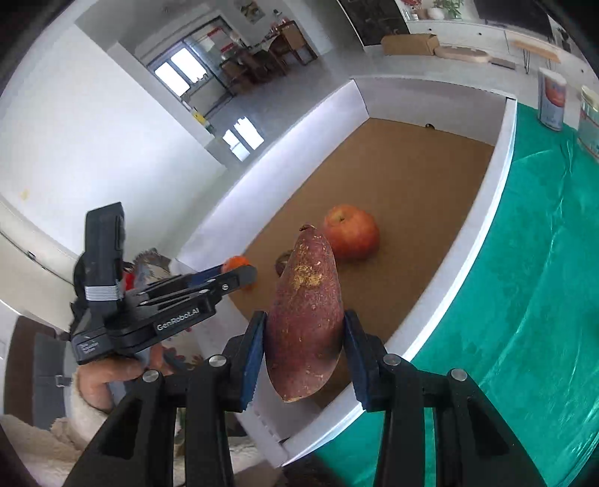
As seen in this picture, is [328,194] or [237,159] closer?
[328,194]

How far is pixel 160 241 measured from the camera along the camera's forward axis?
1.764 metres

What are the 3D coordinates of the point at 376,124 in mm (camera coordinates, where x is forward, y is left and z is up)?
(397, -149, 269)

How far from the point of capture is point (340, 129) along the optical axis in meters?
0.398

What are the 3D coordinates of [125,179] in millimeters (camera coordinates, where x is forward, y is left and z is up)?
(1300, 1349, 593)

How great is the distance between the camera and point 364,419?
19.3 centimetres

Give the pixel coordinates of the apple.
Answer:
(351,232)

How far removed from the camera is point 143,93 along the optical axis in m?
1.029

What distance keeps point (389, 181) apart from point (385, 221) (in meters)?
0.073

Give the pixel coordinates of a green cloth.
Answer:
[543,300]

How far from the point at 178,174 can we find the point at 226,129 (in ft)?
5.331

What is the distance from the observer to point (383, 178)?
0.319 m

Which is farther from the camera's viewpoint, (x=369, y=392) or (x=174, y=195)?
(x=174, y=195)

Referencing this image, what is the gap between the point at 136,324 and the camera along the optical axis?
124mm

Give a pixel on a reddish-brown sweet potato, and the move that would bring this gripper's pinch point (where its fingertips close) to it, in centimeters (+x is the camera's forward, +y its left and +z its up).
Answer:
(305, 284), offset (-2.1, 0.0, 2.4)

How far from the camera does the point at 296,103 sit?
80.91 inches

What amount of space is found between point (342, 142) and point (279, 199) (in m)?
0.177

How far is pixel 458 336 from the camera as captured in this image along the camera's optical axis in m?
0.186

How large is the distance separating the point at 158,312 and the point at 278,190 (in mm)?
287
